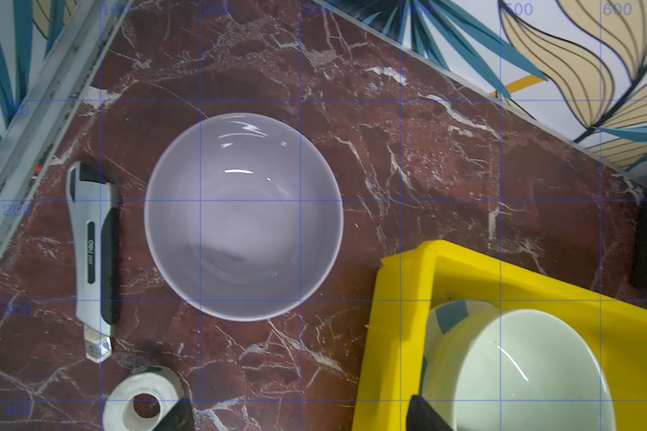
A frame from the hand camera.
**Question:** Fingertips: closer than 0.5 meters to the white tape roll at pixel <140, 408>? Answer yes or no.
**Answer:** Yes

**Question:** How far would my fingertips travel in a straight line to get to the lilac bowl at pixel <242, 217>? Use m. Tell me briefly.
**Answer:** Approximately 0.226 meters.

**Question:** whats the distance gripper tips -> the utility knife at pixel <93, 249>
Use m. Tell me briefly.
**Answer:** I estimate 0.236 meters.

